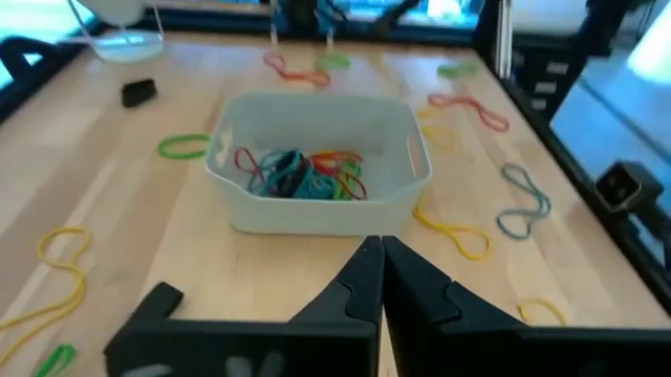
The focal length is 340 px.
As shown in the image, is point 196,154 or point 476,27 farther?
point 476,27

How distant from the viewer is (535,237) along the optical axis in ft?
1.168

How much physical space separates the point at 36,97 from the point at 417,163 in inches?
20.04

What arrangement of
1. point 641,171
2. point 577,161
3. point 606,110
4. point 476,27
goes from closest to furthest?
1. point 641,171
2. point 577,161
3. point 476,27
4. point 606,110

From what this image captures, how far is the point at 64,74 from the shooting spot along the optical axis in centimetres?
50.1

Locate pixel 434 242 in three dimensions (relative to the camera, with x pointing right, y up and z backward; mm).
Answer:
(96, -50, -340)

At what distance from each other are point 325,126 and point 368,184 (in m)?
0.084

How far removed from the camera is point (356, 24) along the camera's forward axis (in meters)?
0.661

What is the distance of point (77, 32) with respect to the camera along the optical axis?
549 millimetres

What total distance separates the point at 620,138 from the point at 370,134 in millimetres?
2394

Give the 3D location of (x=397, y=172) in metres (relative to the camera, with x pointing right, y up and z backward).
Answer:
(0.067, 0.023, -0.385)

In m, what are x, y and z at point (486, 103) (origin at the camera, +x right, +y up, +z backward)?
(0.243, 0.147, -0.552)

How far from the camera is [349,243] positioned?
330mm

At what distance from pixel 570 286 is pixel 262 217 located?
295 millimetres

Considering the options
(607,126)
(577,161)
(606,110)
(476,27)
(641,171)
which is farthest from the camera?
(606,110)

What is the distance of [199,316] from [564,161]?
0.469 meters

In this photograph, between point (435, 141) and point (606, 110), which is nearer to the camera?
point (435, 141)

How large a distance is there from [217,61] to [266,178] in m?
0.322

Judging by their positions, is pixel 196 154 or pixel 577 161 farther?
pixel 577 161

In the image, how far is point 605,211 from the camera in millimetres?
380

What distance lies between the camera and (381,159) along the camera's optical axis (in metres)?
0.416

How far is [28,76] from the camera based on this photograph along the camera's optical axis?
464 millimetres

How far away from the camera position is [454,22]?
69.3 centimetres
